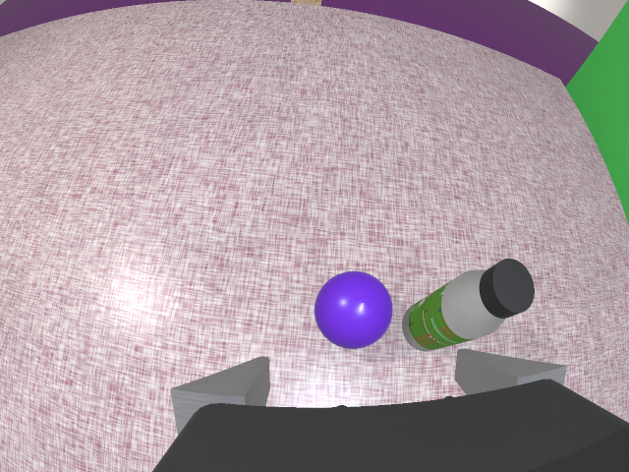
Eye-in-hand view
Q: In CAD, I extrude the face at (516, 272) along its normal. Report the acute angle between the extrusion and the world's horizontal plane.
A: 90 degrees
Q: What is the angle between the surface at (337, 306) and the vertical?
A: 55 degrees
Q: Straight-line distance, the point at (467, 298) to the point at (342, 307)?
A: 8 cm
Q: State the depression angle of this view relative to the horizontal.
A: 64 degrees
